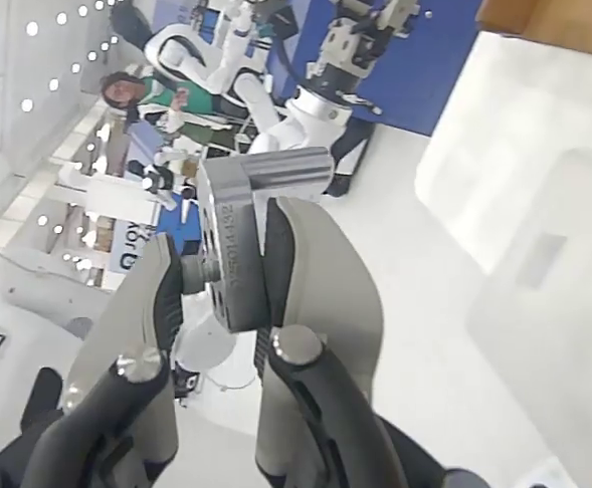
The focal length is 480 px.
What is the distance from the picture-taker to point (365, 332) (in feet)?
0.348

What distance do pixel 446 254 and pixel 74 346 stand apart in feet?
6.242

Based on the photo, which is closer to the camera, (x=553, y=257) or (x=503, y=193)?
(x=553, y=257)

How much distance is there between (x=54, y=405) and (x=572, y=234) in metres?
0.461

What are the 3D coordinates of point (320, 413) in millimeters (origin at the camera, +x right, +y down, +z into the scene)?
(5, 28, 81)

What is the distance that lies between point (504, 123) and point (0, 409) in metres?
0.653

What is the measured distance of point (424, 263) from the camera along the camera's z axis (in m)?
2.239

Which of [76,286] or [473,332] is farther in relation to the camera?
[76,286]

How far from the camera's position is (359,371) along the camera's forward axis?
0.103 meters

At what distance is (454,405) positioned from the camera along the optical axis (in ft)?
6.052

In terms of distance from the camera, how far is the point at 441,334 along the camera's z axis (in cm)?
201.6

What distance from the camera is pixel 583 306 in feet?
1.649

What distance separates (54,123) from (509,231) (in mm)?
6919

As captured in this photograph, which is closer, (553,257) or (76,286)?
(553,257)

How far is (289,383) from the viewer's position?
0.087 meters

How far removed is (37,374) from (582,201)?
18.54 inches

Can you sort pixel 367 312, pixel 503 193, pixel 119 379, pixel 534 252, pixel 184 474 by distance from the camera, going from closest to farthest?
1. pixel 119 379
2. pixel 367 312
3. pixel 184 474
4. pixel 534 252
5. pixel 503 193

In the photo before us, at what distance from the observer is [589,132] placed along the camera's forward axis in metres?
0.546

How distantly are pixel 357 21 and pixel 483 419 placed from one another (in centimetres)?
150.3

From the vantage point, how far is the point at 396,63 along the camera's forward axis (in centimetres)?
159.6

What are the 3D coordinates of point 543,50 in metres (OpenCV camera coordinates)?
(0.300, -0.234, 0.634)

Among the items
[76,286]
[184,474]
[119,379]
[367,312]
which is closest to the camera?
[119,379]

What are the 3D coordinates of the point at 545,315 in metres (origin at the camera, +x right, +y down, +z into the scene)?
(0.239, 0.069, 0.508)
